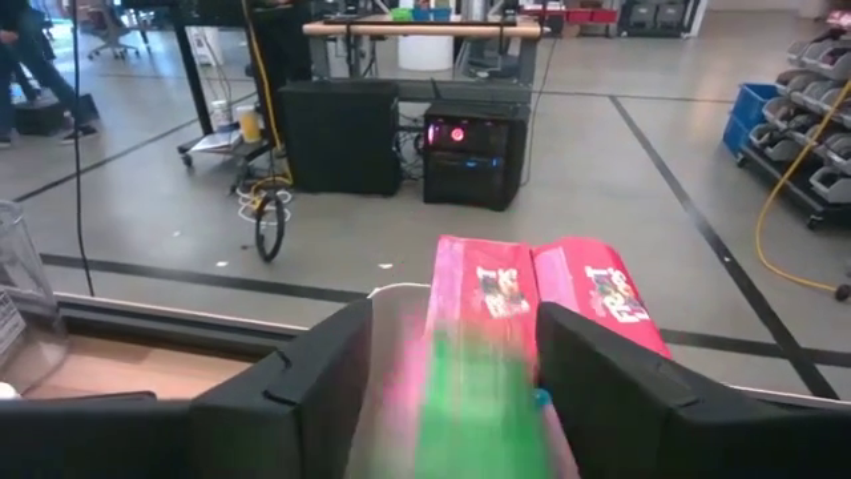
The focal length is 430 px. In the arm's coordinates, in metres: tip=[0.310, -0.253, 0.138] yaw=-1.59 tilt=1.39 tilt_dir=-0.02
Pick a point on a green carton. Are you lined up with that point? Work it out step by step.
Green carton: at (468, 401)
Spot straight below the gripper: (461, 397)
Error right in the image ≈ 0.002 m
Error up in the image ≈ -0.001 m
Image right, in the arm's axes = (cos(yaw), sin(yaw)) = (cos(-1.59), sin(-1.59)) = (-0.019, -1.000)
Image up, in the arm's axes = (-sin(yaw), cos(yaw)) = (1.000, -0.019)
Move = error right · image right + error up · image up = 0.002 · (-0.019, -1.000) + (-0.001) · (1.000, -0.019) = (-0.001, -0.002) m
Target = tip + move = (0.310, -0.253) + (-0.001, -0.002) = (0.309, -0.255) m
Distance to move = √((-0.001)² + (-0.002)²) = 0.002 m
Lined up (within 0.02 m)? 0.002 < 0.02, so yes
